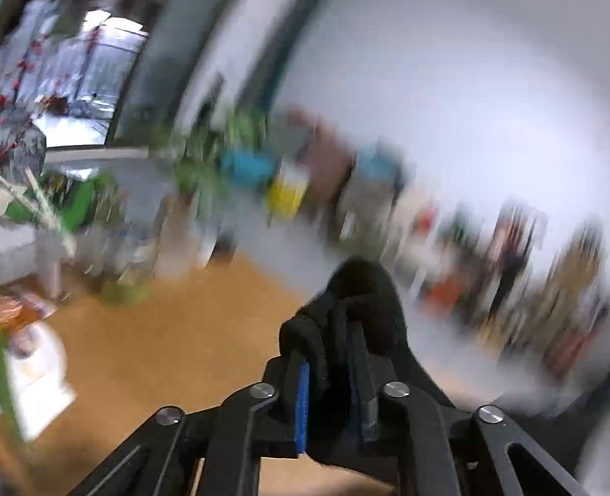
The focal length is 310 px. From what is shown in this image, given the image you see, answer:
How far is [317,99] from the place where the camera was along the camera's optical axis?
118.29 inches

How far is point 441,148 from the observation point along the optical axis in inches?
103.03

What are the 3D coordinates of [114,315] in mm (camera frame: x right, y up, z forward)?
(-326, -111, 436)

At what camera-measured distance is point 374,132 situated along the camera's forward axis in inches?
111.70

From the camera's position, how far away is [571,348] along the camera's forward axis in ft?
7.246

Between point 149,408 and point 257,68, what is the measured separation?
132.92 inches

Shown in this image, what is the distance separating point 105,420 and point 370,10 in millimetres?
3778

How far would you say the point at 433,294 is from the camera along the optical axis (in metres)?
2.337

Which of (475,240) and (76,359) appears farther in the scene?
(475,240)

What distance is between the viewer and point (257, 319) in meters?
0.614

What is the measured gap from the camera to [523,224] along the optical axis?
6.536 feet

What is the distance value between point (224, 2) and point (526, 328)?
14.296 ft

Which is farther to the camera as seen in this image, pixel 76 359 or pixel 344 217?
pixel 344 217

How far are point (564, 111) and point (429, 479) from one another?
3.583m

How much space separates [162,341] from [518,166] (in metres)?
3.137

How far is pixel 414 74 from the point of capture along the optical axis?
8.413ft

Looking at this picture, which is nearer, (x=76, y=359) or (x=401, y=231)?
(x=76, y=359)

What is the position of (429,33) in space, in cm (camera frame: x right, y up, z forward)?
(124.4, 225.3, 239.9)

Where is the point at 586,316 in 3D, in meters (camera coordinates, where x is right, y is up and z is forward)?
(2.985, -0.716, 2.140)

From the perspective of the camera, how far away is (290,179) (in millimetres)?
2617

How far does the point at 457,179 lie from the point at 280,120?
1931mm
